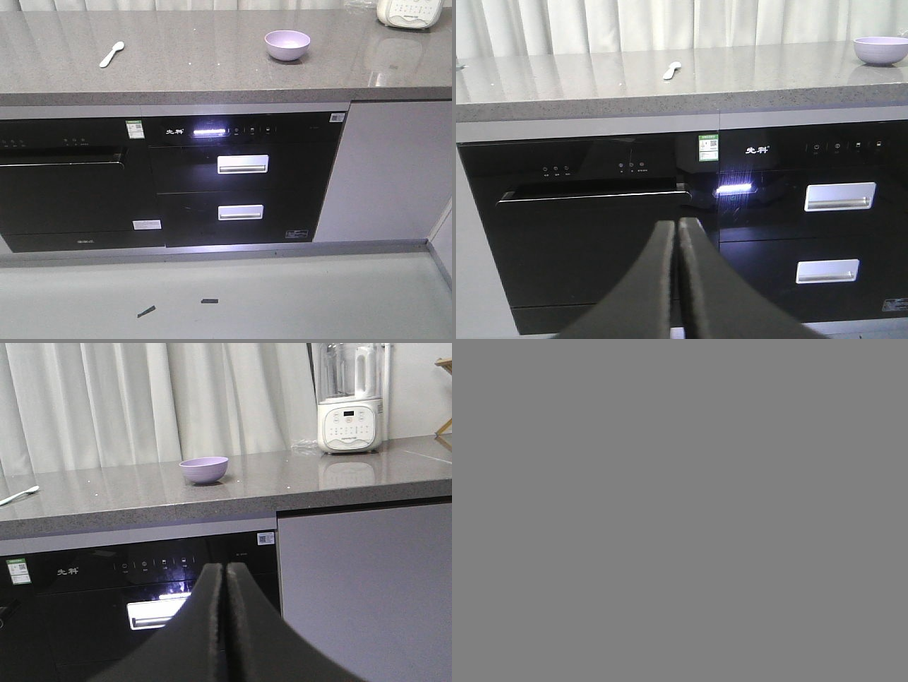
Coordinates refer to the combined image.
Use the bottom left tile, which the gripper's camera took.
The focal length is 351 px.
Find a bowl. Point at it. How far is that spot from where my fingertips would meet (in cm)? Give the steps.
Where the fingertips would meet: pixel (226, 590), depth: about 12.0 cm
Bowl: pixel (203, 469), depth: about 91.8 cm
Forward = object depth - fingertip depth = 91.8 - 12.0 = 79.8 cm
Right of the fingertips: about -5.6 cm
Down from the fingertips: about -11.7 cm
Straight-line distance = sqrt(forward^2 + right^2 + down^2) = sqrt(79.8^2 + (-5.6)^2 + (-11.7)^2) = 80.8 cm
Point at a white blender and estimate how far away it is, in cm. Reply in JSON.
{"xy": [350, 406], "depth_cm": 110.9}
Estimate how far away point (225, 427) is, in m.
1.368
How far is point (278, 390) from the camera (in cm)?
134.1
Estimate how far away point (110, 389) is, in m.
1.334
